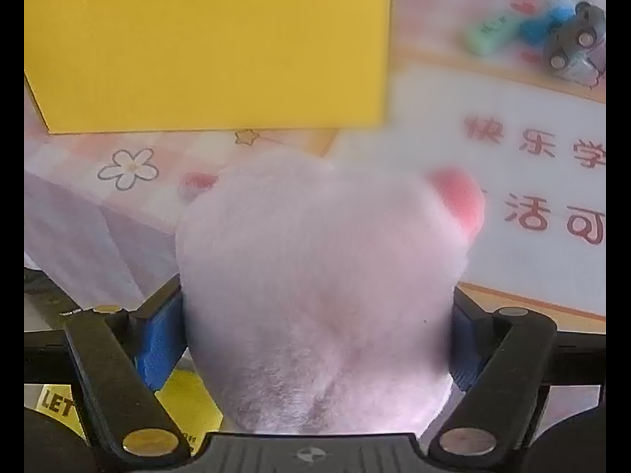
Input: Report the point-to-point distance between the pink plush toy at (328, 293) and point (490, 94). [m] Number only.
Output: 0.306
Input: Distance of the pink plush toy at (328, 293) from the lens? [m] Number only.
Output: 0.107
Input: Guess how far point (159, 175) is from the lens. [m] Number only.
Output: 0.323
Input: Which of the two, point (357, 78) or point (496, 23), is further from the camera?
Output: point (496, 23)
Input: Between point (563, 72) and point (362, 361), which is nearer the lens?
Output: point (362, 361)
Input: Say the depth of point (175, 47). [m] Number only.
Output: 0.295
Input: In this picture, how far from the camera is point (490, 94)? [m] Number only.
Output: 0.364
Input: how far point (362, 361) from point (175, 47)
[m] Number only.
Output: 0.248
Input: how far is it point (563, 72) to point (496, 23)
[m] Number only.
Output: 0.074
